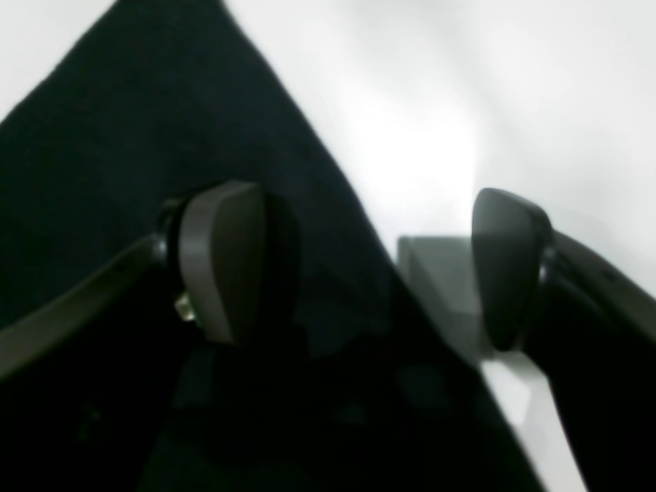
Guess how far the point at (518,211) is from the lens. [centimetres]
7.7 centimetres
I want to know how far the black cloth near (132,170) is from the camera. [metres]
0.148 metres
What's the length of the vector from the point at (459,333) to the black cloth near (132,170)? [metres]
0.133 metres
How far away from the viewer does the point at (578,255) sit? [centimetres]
6.9 centimetres
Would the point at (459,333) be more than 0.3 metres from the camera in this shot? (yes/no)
No
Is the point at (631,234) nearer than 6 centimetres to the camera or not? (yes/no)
No
